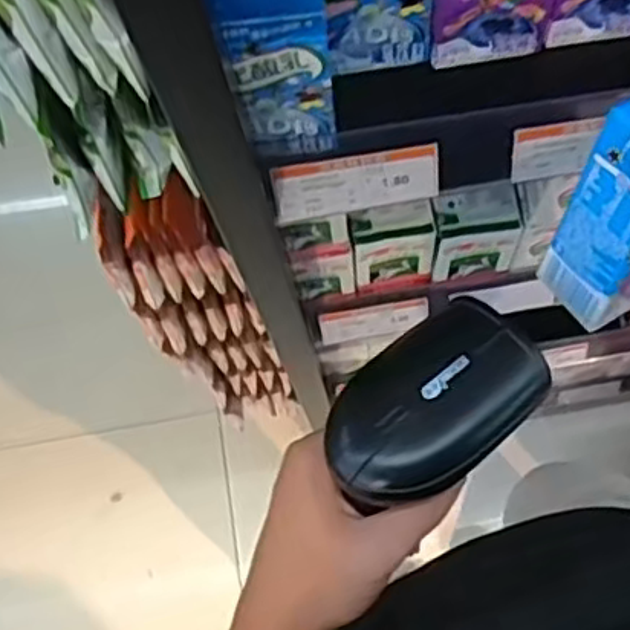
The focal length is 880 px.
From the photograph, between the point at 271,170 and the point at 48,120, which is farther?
the point at 271,170

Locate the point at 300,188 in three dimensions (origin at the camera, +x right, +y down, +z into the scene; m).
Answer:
(-0.008, -0.071, 0.502)

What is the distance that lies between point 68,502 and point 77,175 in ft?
3.56

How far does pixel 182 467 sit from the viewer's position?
144.1cm

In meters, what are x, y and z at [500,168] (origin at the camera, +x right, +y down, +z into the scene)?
(0.108, -0.085, 0.503)

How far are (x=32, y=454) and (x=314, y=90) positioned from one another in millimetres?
1139

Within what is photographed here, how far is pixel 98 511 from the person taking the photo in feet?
4.70

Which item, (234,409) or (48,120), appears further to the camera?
(234,409)

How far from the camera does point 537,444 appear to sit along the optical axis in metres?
1.44

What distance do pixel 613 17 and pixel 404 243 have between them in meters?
0.24

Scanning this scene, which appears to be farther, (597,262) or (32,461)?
(32,461)

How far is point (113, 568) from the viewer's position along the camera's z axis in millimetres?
1427

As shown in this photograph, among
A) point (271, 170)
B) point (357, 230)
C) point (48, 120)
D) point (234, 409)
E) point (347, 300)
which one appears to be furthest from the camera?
point (234, 409)

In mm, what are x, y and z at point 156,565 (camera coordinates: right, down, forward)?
(-251, 398, 1410)

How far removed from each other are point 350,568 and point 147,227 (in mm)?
255

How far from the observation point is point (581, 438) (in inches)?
55.57

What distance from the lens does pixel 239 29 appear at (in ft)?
1.29

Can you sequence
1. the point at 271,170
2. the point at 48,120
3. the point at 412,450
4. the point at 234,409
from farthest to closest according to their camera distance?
1. the point at 234,409
2. the point at 271,170
3. the point at 48,120
4. the point at 412,450

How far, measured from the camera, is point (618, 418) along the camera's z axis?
1.37m

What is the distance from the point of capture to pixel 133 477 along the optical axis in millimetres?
1440

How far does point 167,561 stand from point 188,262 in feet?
3.04

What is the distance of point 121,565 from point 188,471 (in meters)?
0.18

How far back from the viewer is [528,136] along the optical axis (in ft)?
1.62
